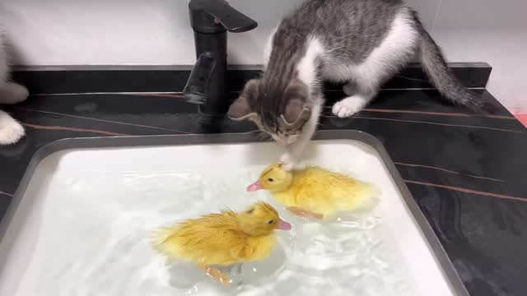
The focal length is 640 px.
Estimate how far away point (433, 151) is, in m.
0.808
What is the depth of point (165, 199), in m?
0.770
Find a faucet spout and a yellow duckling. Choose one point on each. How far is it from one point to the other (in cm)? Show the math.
Faucet spout: at (200, 79), depth ≈ 73.5 cm
Yellow duckling: at (223, 238), depth ≈ 68.2 cm
Difference in the image plane ≈ 17.8 cm
Depth difference = 73.5 − 68.2 = 5.3 cm
Distance = √(difference in the image plane² + depth difference²) = √(17.8² + 5.3²) = 18.6 cm
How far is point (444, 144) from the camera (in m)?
0.822
